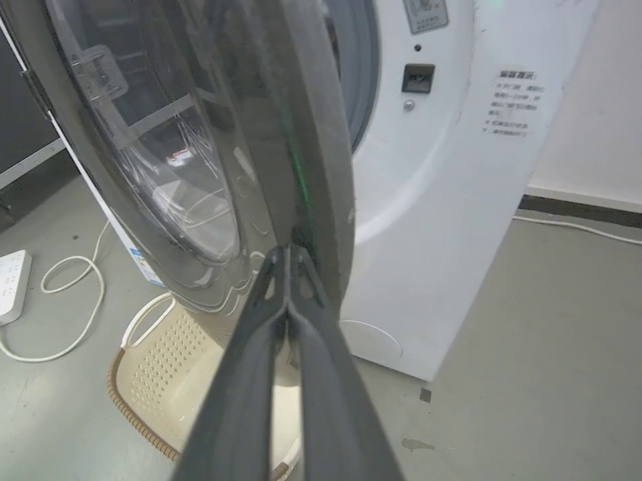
Estimate how far from the lens the washing machine at (435,221) is. Measure in cm. Format: JSON -> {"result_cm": 33.1}
